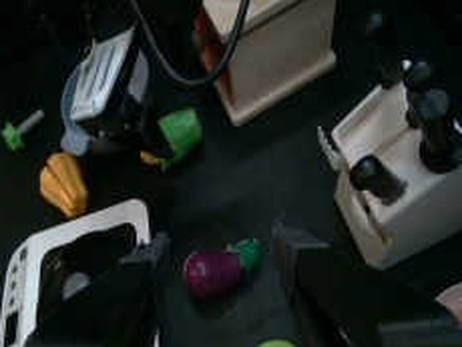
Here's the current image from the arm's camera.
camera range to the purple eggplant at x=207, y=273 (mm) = 304
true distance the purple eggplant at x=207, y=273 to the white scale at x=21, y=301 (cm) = 20
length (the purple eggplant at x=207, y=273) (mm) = 75
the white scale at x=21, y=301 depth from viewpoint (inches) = 13
